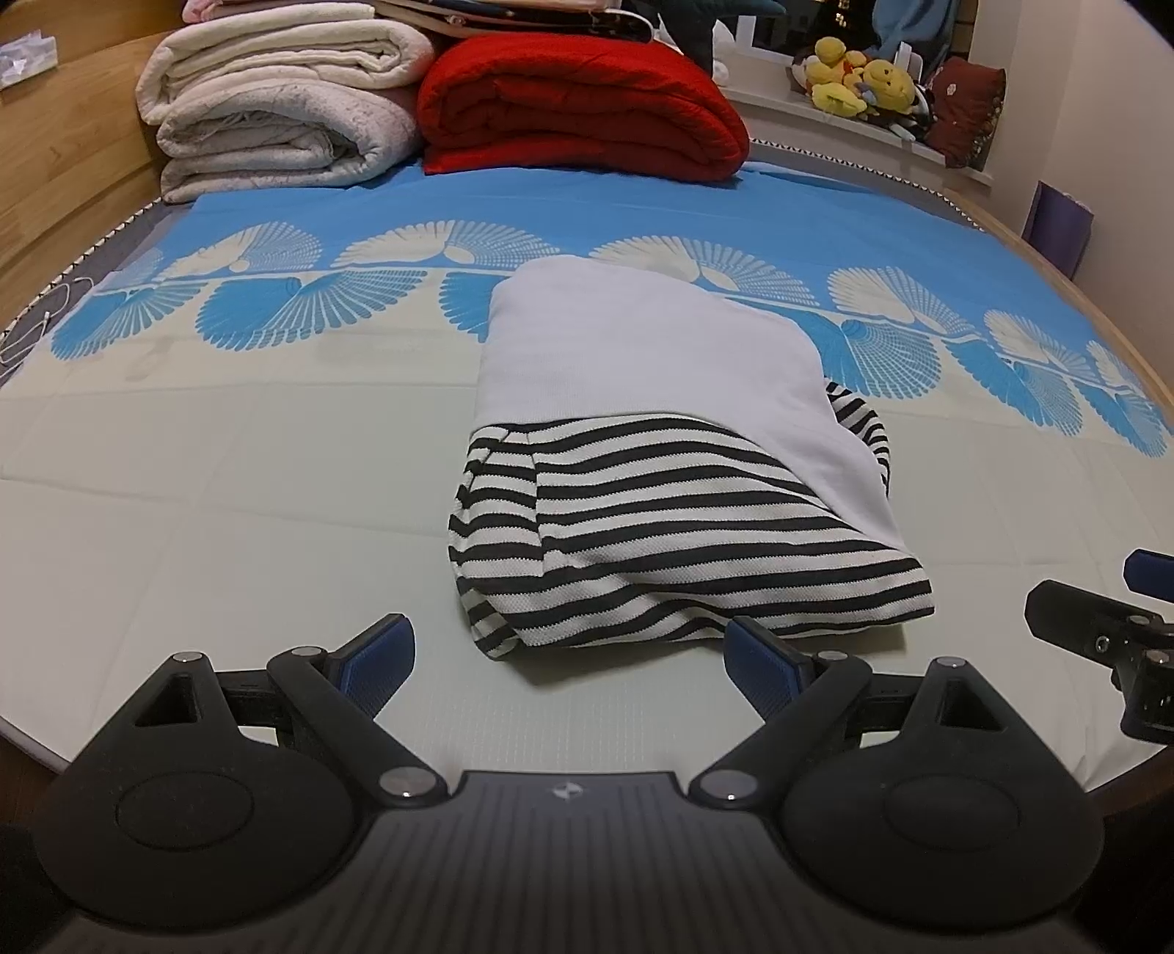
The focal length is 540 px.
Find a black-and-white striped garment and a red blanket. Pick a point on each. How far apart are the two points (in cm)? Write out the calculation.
Black-and-white striped garment: at (637, 528), depth ≈ 24.7 cm
Red blanket: at (519, 97), depth ≈ 69.9 cm
Offset in the image plane ≈ 65.5 cm
Depth offset = 69.9 - 24.7 = 45.2 cm
Total distance = √(offset in the image plane² + depth offset²) = √(65.5² + 45.2²) = 79.6 cm
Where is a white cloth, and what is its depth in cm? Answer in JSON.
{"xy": [585, 339], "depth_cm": 31.8}
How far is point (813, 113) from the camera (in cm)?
107.3
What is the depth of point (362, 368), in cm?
42.6
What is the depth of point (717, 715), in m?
0.249
